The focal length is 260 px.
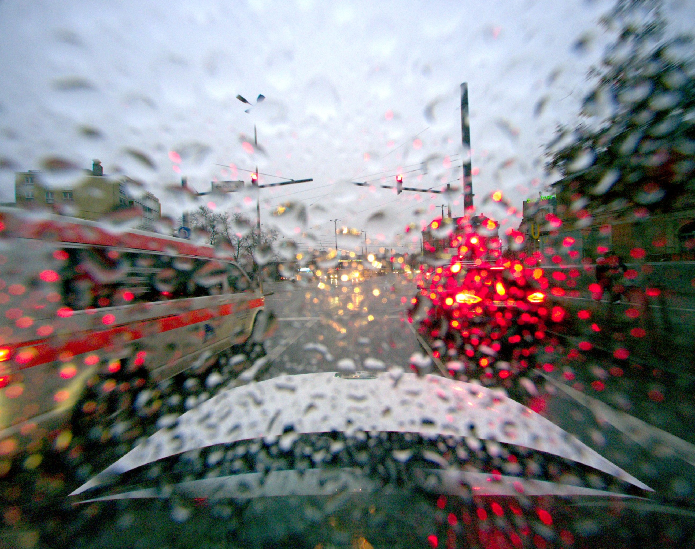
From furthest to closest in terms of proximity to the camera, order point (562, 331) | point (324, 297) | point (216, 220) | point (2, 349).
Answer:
point (324, 297), point (216, 220), point (562, 331), point (2, 349)

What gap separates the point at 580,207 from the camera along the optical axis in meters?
5.25

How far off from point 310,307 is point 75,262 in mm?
9534

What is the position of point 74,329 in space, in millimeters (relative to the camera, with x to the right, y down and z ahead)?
(-2328, 465, 2178)

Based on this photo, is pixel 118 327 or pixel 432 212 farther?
pixel 432 212

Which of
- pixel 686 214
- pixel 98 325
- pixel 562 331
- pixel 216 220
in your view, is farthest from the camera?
pixel 686 214

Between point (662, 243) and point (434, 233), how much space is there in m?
25.0

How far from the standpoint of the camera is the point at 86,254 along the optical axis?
94.3 inches

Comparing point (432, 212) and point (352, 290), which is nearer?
point (432, 212)

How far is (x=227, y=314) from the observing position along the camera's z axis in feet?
14.9

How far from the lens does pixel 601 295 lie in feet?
32.8

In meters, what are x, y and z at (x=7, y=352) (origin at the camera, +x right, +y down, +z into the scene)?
(-2.38, 0.54, 1.79)

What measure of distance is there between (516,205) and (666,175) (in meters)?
8.46

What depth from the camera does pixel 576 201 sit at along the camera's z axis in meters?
5.17

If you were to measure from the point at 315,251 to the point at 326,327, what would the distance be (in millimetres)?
53658

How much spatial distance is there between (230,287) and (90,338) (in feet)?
8.26

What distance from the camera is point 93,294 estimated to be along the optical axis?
2.41 m

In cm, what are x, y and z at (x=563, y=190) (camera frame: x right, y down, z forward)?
(452, -173, 556)

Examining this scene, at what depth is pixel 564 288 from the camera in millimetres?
15690

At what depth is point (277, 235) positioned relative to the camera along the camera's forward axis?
1346 centimetres

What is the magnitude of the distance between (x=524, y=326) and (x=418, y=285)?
345cm

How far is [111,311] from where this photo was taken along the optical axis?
2.48 m
